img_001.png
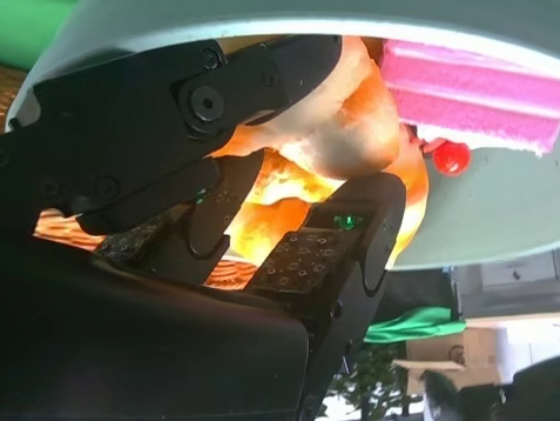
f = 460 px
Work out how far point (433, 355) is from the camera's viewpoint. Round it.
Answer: It's 2.3 m away.
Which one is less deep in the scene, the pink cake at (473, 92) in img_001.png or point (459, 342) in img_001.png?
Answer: The pink cake at (473, 92) in img_001.png, I think.
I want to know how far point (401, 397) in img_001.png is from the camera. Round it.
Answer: Its depth is about 4.2 m.
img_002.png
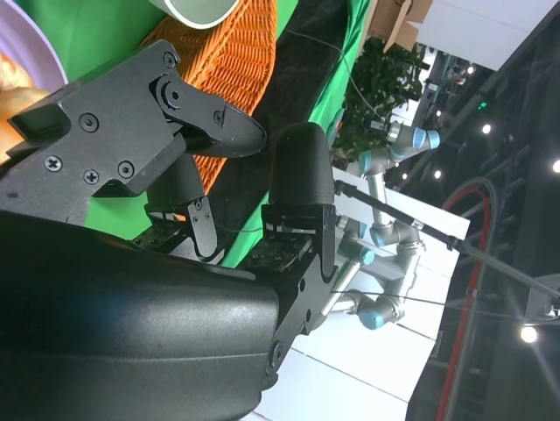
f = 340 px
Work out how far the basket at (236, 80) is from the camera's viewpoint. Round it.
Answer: Its depth is about 0.5 m.
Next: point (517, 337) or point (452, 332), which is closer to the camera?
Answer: point (517, 337)
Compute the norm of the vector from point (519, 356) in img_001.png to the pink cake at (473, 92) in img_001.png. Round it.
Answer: Straight line: 2.5 m.
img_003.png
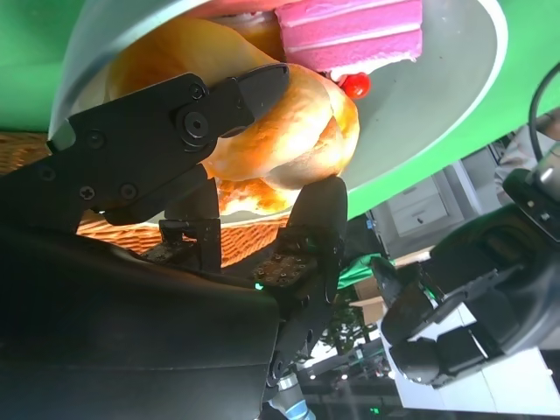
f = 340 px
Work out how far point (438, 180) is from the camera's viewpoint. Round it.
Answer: Close to 2.0 m.
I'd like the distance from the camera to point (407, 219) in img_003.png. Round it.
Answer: Close to 2.2 m.
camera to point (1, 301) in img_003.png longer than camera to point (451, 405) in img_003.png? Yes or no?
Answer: no
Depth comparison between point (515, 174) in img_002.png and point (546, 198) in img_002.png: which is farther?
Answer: Farther: point (515, 174) in img_002.png
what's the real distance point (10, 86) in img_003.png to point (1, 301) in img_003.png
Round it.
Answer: The distance is about 0.2 m.
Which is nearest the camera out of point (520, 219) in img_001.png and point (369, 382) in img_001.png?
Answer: That's point (520, 219) in img_001.png.
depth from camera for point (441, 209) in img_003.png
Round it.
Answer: The depth is 2.0 m.
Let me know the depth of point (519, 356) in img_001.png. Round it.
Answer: Close to 2.2 m.
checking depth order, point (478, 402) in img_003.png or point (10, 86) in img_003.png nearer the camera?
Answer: Going with point (10, 86) in img_003.png.
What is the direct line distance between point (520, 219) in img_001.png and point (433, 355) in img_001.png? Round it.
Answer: My estimate is 2.3 m.
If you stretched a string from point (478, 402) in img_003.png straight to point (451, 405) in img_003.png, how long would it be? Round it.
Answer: Just about 0.2 m.
